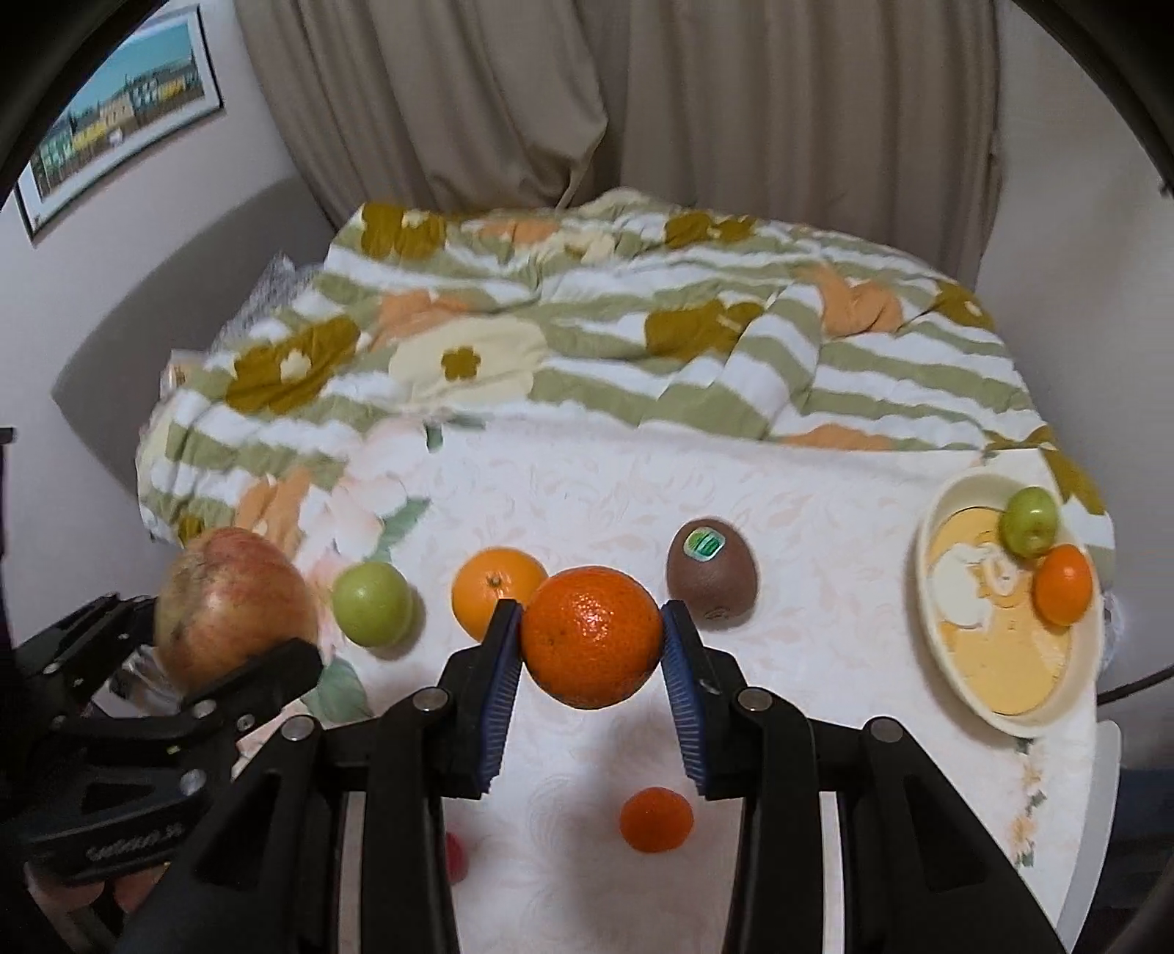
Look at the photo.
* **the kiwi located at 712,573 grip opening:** 5 cm
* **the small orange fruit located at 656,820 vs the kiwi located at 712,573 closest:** the small orange fruit
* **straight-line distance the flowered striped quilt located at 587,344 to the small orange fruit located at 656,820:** 65 cm
